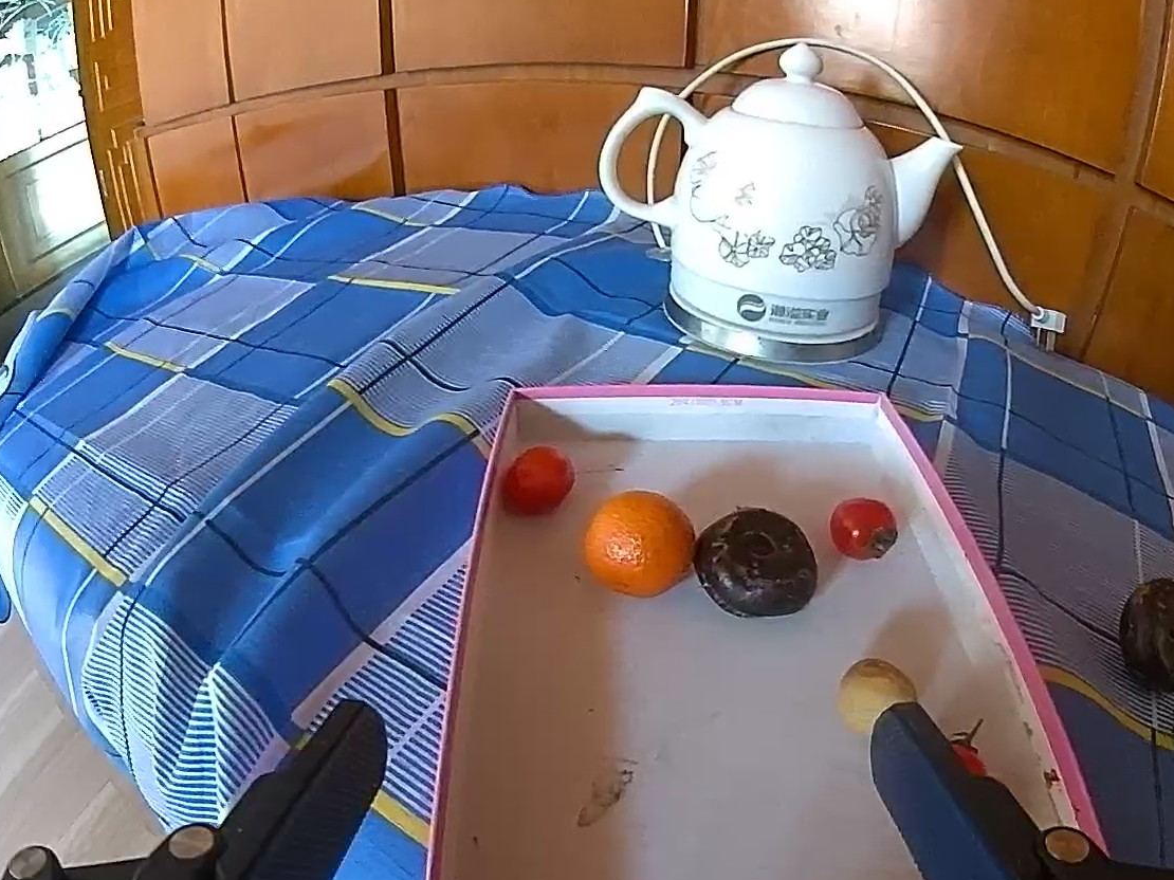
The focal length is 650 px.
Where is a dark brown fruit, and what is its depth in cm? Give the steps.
Location: (755, 561)
Opposite edges: (693, 563), (817, 563)
Size in pixels = 817 - 693 = 124 px
True size ≈ 4.6 cm
Depth = focal length · true size / size in pixels = 650 · 4.6 / 124 = 24.1 cm
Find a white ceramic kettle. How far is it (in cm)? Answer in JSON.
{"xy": [782, 209], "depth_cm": 33.2}
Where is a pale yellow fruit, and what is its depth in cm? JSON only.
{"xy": [877, 691], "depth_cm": 18.7}
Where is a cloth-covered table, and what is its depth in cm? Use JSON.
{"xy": [232, 379], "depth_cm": 38.1}
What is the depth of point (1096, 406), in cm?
38.5
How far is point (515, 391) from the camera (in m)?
0.299
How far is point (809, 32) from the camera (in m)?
0.409
